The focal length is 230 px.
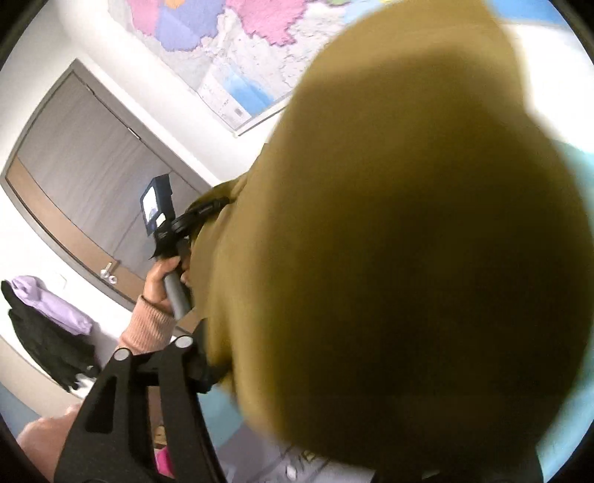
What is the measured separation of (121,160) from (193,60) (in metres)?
1.051

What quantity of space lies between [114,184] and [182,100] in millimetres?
853

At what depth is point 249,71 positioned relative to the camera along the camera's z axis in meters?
0.361

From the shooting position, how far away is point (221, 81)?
1.433 feet

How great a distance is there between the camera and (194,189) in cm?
130.2

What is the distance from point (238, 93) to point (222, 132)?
0.289m

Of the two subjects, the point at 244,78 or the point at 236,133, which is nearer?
the point at 244,78

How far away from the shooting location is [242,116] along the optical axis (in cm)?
54.2

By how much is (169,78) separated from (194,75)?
16.5cm

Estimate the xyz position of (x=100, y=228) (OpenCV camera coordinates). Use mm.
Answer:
(-1282, -122, 1102)

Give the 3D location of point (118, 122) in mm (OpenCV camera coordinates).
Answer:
(-1093, -766, 946)

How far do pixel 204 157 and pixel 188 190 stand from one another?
0.282 m

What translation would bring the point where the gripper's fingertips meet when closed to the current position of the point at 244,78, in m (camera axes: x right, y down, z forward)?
(-0.113, -0.399, 0.262)

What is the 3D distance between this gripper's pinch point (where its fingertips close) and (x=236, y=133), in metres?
0.690

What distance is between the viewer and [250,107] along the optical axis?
485mm

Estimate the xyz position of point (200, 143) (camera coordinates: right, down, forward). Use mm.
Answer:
(-450, -486, 937)

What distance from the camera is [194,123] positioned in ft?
2.499

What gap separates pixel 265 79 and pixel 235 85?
11.1 cm

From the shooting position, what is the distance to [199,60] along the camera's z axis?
378 millimetres

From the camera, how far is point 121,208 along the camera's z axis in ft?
3.711

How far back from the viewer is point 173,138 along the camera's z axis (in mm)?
1082
